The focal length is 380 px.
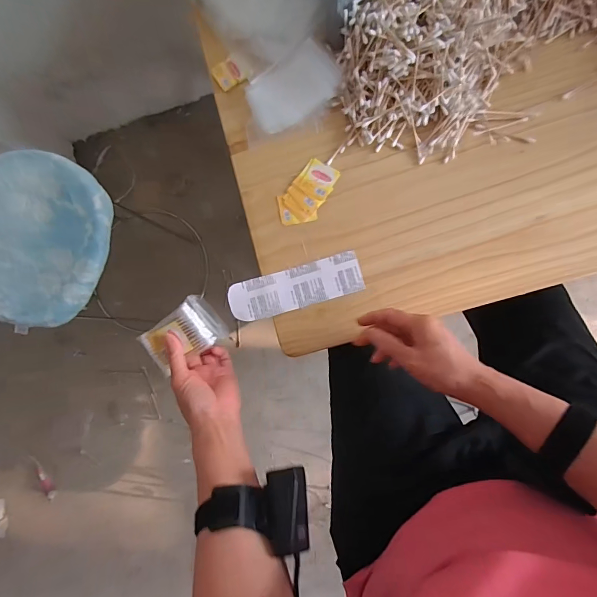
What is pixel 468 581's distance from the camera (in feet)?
0.839

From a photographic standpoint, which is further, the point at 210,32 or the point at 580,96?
the point at 210,32

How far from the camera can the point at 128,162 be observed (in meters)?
1.068

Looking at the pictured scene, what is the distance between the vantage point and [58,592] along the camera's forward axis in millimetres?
1082

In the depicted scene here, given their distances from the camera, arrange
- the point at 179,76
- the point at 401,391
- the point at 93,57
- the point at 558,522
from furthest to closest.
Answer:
the point at 179,76 → the point at 93,57 → the point at 401,391 → the point at 558,522

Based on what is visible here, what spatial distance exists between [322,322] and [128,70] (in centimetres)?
88.5

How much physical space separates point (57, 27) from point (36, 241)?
52.1 centimetres

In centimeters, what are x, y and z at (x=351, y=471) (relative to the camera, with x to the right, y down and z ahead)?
(6.5, 21.2, 46.5)

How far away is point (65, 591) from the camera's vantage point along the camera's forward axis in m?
1.086

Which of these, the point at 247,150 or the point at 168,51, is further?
the point at 168,51

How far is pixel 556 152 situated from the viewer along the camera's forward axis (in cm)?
45.6

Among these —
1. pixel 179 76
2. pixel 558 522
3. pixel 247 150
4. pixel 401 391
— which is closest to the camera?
pixel 558 522

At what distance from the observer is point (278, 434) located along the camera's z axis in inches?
37.32

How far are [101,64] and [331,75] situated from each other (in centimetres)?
71.8

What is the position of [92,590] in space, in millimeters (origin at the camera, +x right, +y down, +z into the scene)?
(-593, 841, 1095)

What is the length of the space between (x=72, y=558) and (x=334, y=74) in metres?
1.366

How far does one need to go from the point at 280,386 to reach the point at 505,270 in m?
0.654

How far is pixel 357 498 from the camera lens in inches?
17.81

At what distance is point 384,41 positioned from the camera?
459 mm

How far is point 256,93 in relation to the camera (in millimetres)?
499

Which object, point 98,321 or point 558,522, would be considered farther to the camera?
point 98,321

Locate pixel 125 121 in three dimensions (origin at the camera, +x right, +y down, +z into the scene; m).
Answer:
(-0.474, -0.483, 1.041)

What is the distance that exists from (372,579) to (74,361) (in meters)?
0.957
